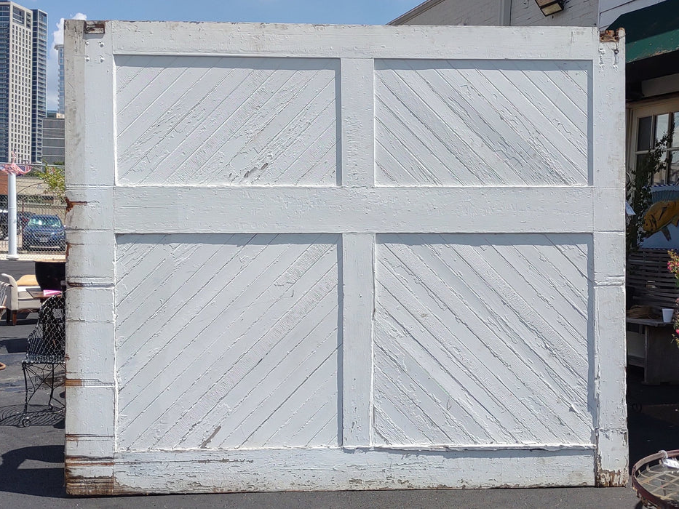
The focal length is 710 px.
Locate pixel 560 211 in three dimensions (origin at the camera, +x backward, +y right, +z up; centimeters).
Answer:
(-442, 137, 27)

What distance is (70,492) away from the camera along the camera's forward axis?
4.31 m

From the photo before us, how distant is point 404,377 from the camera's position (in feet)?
14.5

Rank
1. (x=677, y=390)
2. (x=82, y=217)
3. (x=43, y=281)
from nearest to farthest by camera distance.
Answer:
(x=82, y=217)
(x=677, y=390)
(x=43, y=281)

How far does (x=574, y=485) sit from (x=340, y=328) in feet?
5.82

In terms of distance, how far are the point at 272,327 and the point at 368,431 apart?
0.88 meters

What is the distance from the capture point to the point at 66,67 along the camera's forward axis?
420cm

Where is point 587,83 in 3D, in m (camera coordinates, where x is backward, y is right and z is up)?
(-4.43, 1.55, 1.07)

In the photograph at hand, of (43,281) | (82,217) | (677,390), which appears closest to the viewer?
(82,217)

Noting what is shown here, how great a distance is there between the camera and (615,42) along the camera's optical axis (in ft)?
14.5

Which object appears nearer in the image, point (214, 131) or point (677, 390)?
point (214, 131)

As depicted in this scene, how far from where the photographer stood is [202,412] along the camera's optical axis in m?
4.36

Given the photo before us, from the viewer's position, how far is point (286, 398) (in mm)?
4394

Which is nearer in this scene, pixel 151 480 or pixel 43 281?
pixel 151 480

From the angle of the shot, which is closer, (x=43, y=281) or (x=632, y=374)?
(x=632, y=374)

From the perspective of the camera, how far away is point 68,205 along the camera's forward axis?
168 inches

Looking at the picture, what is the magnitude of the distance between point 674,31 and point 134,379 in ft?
18.4

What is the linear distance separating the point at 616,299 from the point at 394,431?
5.31 feet

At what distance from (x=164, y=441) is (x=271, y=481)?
70 centimetres

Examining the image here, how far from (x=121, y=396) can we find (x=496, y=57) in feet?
10.2

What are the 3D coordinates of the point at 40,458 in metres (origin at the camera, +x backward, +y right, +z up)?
(-5.08, -2.15, -1.47)

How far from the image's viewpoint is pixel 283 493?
4.37 metres

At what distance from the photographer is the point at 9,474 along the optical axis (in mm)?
4739
